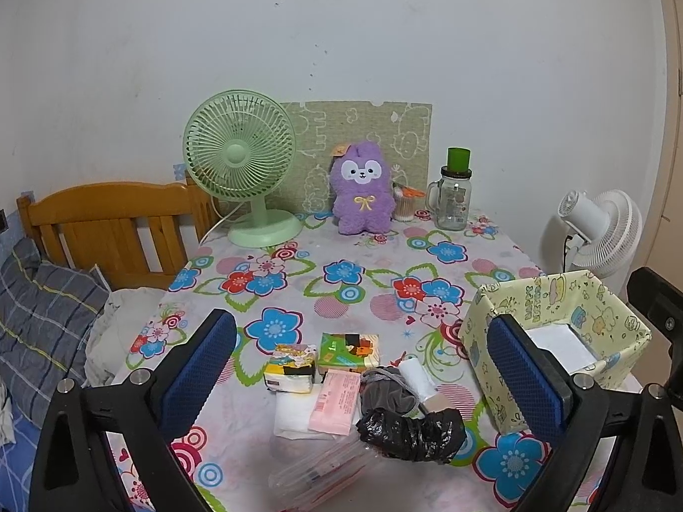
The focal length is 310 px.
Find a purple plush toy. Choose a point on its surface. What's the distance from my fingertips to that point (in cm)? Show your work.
Where the fingertips would meet: pixel (360, 304), depth ≈ 13.1 cm
Purple plush toy: pixel (361, 174), depth ≈ 68.7 cm
Forward = object depth − fingertip depth = 68.7 − 13.1 = 55.6 cm
Right of the fingertips ≈ 0.2 cm
Down from the fingertips ≈ -14.8 cm
Total distance = √(forward² + right² + down²) = √(55.6² + 0.2² + (-14.8)²) = 57.5 cm
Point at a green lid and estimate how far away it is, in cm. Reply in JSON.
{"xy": [456, 155], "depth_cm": 65.2}
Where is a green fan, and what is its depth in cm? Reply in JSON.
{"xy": [239, 144], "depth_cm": 49.7}
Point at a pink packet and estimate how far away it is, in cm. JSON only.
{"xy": [334, 410], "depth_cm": 26.0}
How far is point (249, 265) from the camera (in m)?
0.56
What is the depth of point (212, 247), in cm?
62.0
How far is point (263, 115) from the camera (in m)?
0.50
